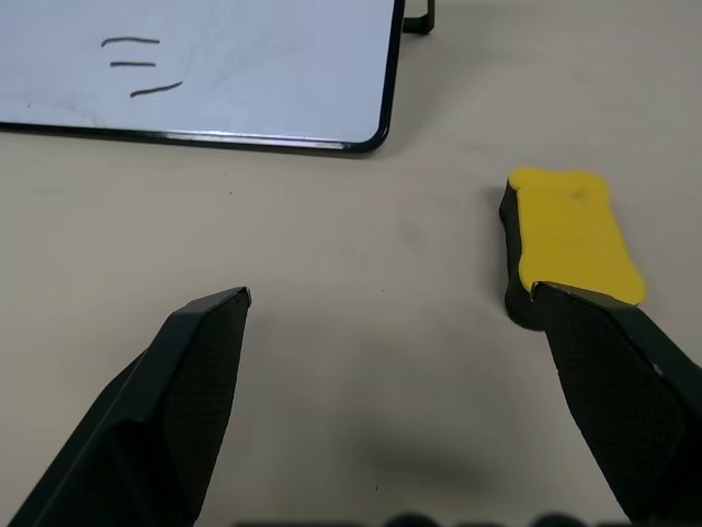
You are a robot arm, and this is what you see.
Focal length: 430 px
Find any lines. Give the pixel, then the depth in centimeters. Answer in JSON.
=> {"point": [137, 65], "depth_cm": 23.2}
